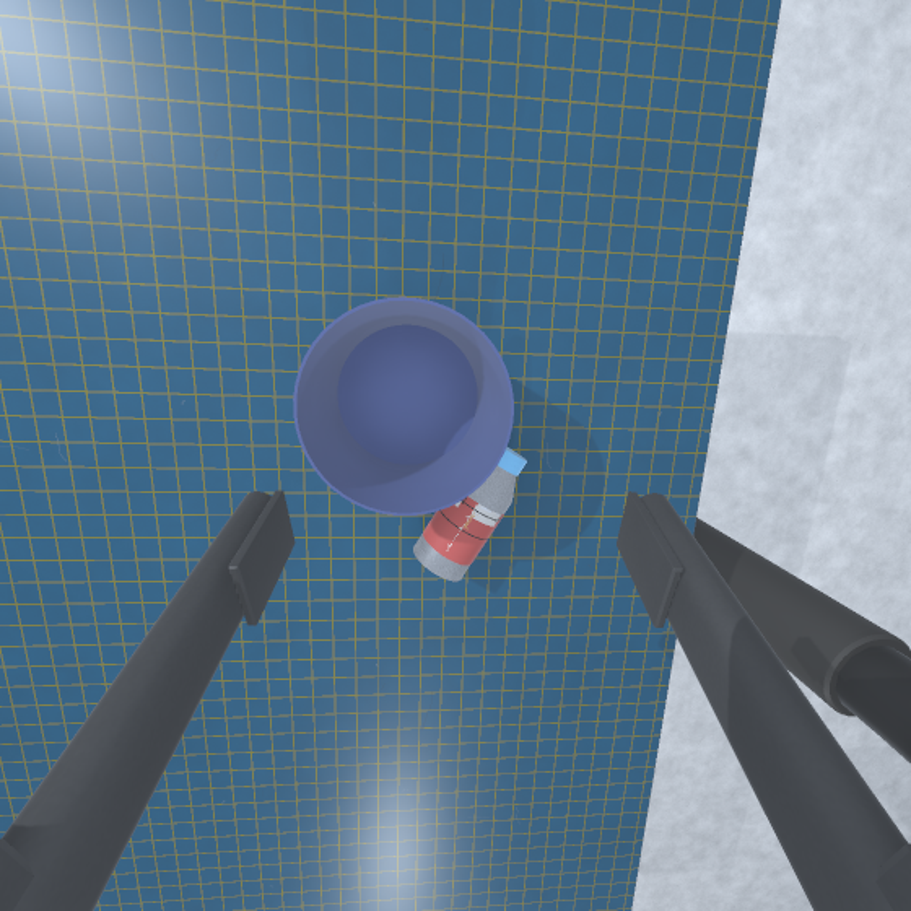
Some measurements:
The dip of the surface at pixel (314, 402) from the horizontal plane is 85°.
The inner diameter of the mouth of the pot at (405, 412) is 12.1 centimeters.
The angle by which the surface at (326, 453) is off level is 85°.
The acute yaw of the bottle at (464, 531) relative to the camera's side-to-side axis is 58°.
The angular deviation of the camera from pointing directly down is 14°.
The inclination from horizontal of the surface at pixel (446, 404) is 0°.
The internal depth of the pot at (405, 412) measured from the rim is 8.6 centimeters.
